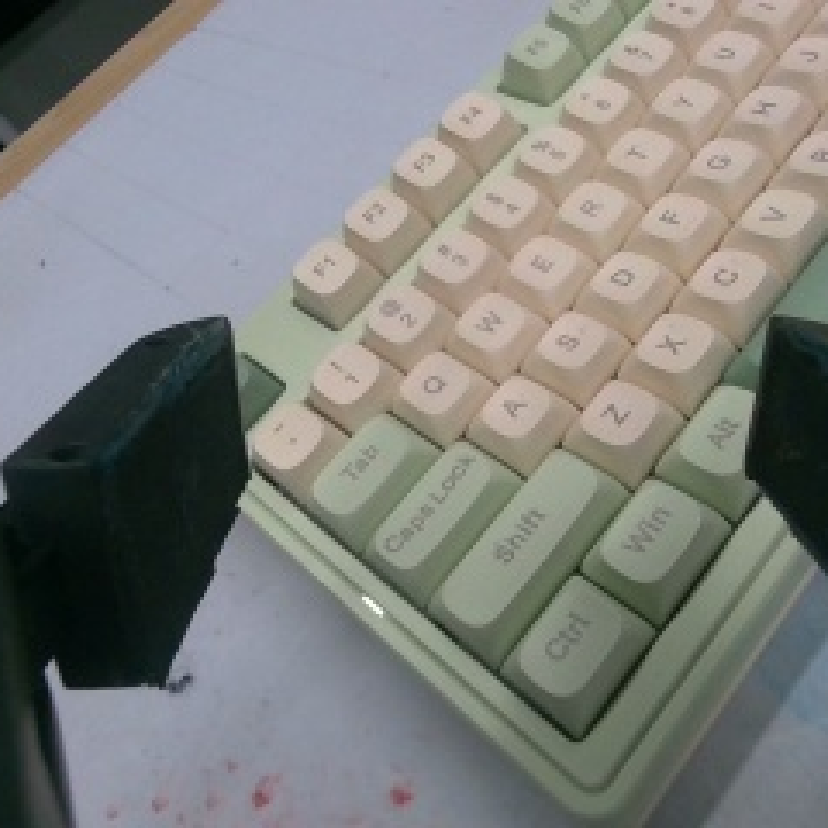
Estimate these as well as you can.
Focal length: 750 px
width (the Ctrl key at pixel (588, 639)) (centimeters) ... 1.7
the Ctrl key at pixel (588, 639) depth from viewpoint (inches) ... 4.9
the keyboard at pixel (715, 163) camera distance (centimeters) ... 16.9
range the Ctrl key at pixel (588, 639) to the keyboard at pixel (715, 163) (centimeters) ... 11.1
